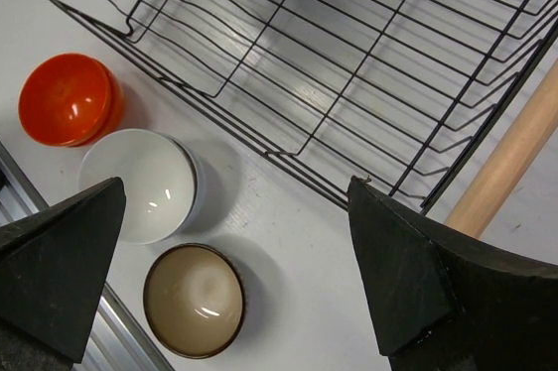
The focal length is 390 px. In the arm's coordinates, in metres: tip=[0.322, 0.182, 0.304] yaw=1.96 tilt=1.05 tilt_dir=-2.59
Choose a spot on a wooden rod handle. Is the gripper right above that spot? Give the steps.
Wooden rod handle: pixel (534, 124)
Going straight down, the gripper lands at: (322, 196)
Offset right in the picture ≈ 0.136 m
Offset up in the picture ≈ 0.035 m
Picture right, in the arm's axes = (cos(yaw), sin(yaw)) = (cos(1.96), sin(1.96)) = (-0.379, 0.925)
Picture up, in the arm's axes = (-sin(yaw), cos(yaw)) = (-0.925, -0.379)
Move = offset right × picture right + offset up × picture up = 0.136 × (-0.379, 0.925) + 0.035 × (-0.925, -0.379) = (-0.084, 0.113) m
Goal = tip + move = (0.322, 0.182) + (-0.084, 0.113) = (0.238, 0.295) m
Length of the move = √((-0.084)² + 0.113²) = 0.141 m
Lined up (within 0.02 m)? 0.141 ≥ 0.02, so no
